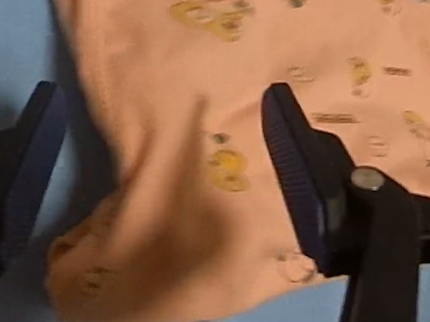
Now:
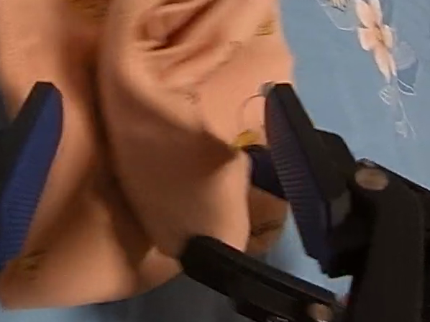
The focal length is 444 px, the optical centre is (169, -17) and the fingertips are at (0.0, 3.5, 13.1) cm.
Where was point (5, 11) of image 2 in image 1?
[93, 20]
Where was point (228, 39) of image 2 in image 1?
[328, 51]
